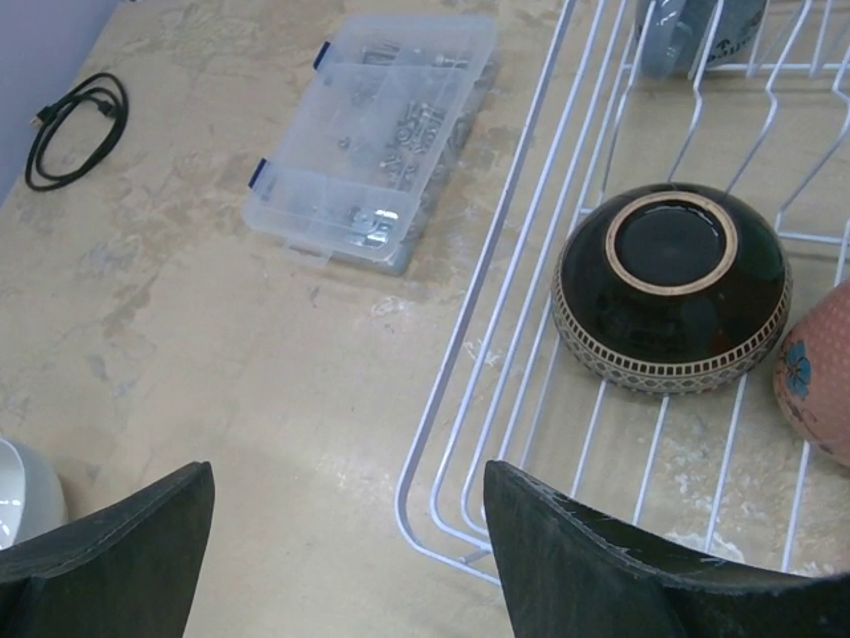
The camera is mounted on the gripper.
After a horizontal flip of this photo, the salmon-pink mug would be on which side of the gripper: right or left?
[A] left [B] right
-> A
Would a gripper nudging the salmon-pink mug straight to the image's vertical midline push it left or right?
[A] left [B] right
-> A
